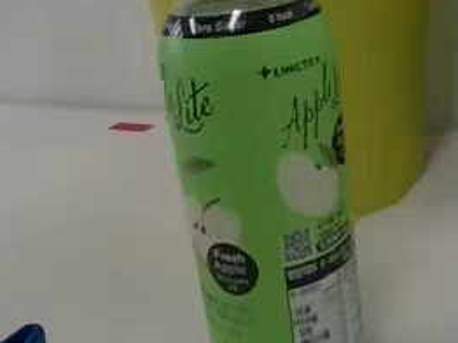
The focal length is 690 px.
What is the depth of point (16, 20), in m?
0.70
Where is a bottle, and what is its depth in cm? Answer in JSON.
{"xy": [252, 104], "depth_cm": 21.6}
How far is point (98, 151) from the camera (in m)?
0.60
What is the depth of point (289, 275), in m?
0.24
